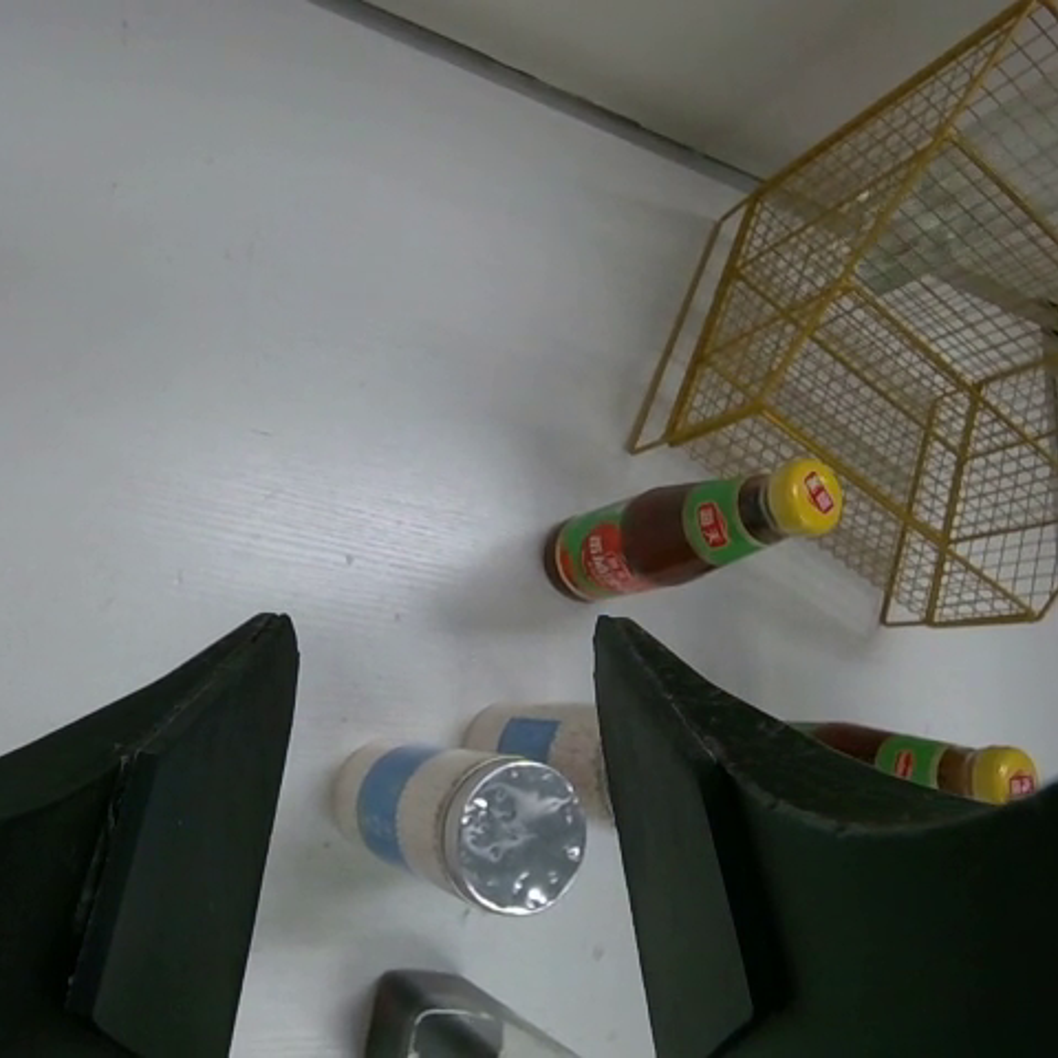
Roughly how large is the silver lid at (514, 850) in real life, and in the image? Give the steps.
Actual size: about 5.6 cm
Edge pixels: (514, 759), (514, 913)
Size in pixels = 913 - 759 = 154 px
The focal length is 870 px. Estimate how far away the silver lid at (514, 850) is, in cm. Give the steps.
Depth = focal length * actual size / size in pixels = 870 * 5.6 / 154 = 31.6 cm
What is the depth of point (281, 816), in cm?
42.9
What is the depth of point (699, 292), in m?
0.617
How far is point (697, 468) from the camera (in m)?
0.588
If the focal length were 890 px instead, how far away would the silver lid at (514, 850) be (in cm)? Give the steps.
Depth = focal length * actual size / size in pixels = 890 * 5.6 / 154 = 32.4 cm
